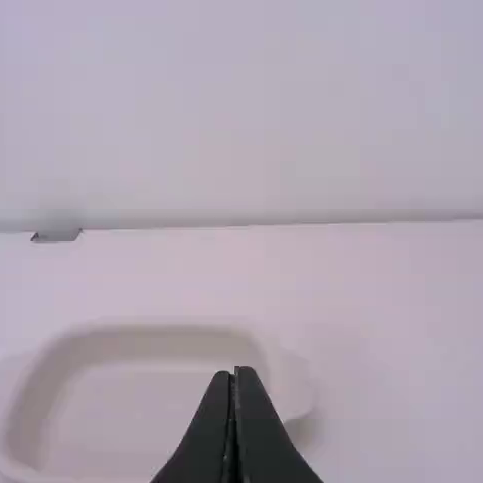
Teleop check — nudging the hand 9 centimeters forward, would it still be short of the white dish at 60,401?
Yes
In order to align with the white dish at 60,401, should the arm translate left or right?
Left
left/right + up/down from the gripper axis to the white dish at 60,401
Left 14.2 centimeters / down 18.2 centimeters
